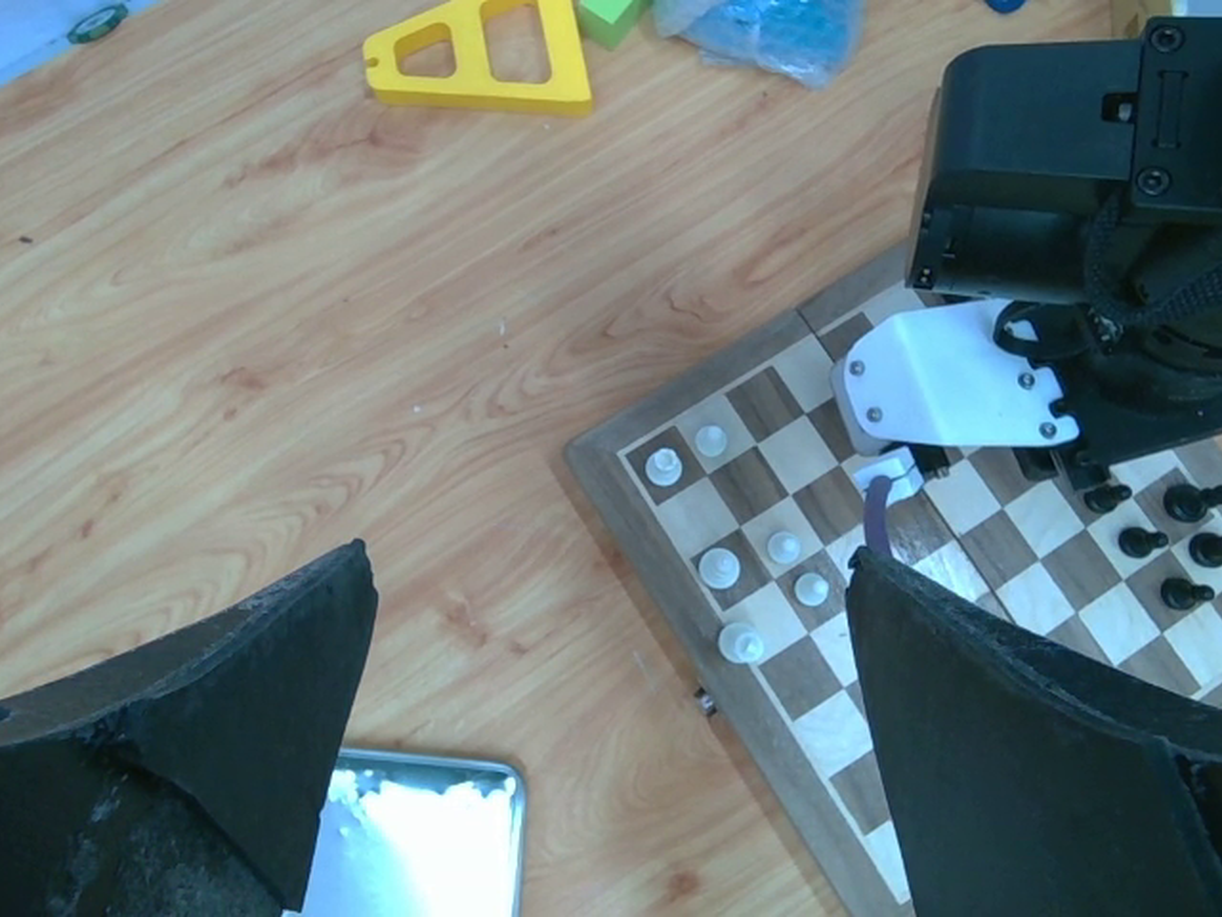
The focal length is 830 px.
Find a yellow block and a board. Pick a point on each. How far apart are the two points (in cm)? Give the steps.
Yellow block: pixel (560, 37), depth ~ 47.4 cm
Board: pixel (993, 533), depth ~ 41.1 cm
Difference across the image ~ 35.7 cm
Depth difference = 47.4 - 41.1 = 6.3 cm
Straight-line distance = sqrt(difference across the image**2 + depth difference**2) = sqrt(35.7**2 + 6.3**2) = 36.3 cm
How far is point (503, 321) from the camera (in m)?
0.459
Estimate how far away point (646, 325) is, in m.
0.458
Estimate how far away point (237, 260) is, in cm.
46.6
